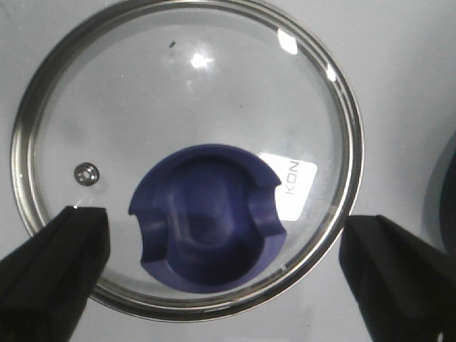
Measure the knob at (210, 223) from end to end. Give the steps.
Real span ≈ 5.8 cm
Opposite edges: (192, 146), (226, 290)
Apparent span = √((226 - 192)² + (290 - 146)²) = 148 px
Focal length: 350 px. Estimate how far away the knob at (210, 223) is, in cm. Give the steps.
Depth = focal length · real span / apparent span = 350 · 5.8 / 148 = 13.7 cm
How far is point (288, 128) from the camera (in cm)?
18.7
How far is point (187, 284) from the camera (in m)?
0.133
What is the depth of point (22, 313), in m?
0.064
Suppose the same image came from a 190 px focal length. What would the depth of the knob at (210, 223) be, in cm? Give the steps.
Depth = focal length · real span / apparent span = 190 · 5.8 / 148 = 7.4 cm
